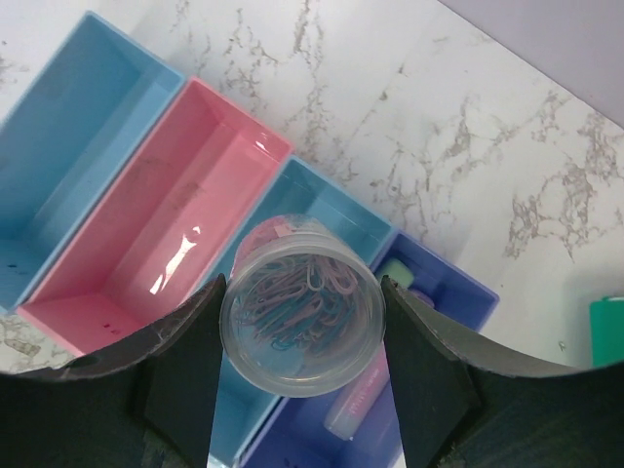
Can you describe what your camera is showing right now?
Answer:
My gripper is holding a clear container of colourful paper clips above a row of blue, pink and dark blue trays on a white marbled surface.
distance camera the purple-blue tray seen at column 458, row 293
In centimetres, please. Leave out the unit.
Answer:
26.0
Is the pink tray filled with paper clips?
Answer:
No, the pink tray looks empty.
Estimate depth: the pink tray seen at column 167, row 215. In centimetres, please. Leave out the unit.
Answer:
28.5
